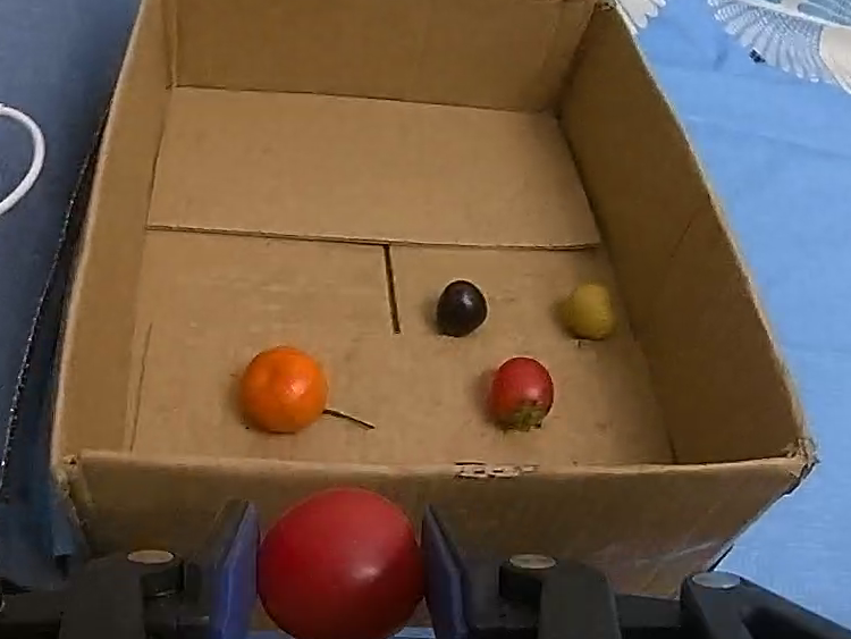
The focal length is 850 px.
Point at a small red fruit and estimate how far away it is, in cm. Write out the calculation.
Position in the image: (521, 392)
Edges: (520, 356), (520, 430)
Size in the image = 430 - 356 = 74 px
Actual size: about 3.5 cm
Distance = focal length * actual size / size in the image = 850 * 3.5 / 74 = 40.2 cm
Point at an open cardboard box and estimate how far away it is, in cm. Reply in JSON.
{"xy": [435, 484], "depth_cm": 27.1}
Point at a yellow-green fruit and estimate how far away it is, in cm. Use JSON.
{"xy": [591, 311], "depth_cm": 43.1}
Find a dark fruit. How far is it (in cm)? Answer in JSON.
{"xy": [463, 308], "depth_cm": 42.5}
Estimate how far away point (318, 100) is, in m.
0.543
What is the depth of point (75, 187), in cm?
39.6
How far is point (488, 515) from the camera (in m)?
0.289
